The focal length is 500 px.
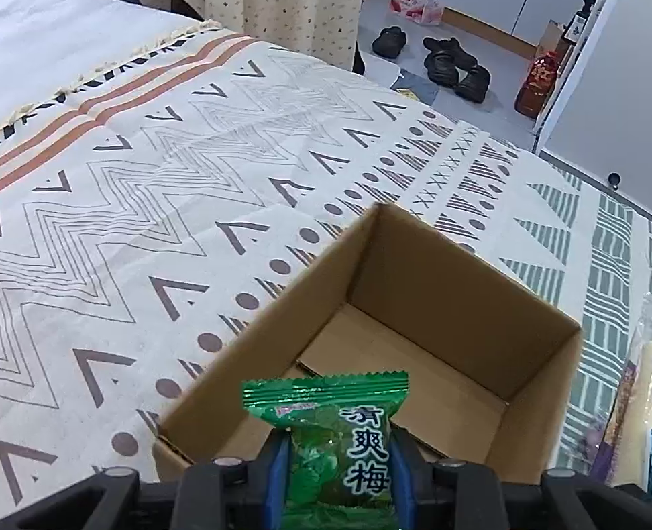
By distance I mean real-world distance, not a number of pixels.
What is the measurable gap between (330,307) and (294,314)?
0.067 meters

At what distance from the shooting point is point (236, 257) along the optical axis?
1.255 feet

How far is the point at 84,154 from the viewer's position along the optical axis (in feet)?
1.483

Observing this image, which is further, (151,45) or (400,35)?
(400,35)

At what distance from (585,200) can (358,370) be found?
42.4 centimetres

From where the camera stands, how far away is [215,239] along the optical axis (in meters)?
0.392

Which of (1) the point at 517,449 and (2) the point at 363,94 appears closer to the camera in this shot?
(1) the point at 517,449

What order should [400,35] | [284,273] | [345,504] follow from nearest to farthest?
[345,504] < [284,273] < [400,35]

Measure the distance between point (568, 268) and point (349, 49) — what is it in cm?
65.7

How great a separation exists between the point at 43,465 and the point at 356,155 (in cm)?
42.6

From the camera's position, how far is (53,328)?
0.994ft

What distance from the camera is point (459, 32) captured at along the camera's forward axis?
2.332 metres

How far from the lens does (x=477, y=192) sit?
53.0 centimetres

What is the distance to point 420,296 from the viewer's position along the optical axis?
320mm

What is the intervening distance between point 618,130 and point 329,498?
1594 mm

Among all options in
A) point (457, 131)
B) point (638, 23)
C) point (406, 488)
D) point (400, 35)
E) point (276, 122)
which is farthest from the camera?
point (400, 35)

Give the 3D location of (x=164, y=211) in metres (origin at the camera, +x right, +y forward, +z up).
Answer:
(-0.135, 0.404, 0.047)

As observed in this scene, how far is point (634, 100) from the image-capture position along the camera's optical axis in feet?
4.112

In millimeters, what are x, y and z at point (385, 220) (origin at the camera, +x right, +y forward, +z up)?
(36, 303, 28)

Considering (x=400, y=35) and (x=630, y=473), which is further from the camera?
(x=400, y=35)

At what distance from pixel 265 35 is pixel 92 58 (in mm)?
346

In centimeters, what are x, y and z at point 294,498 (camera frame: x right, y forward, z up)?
(-0.9, 12.1, -6.1)

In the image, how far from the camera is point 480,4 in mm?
2299
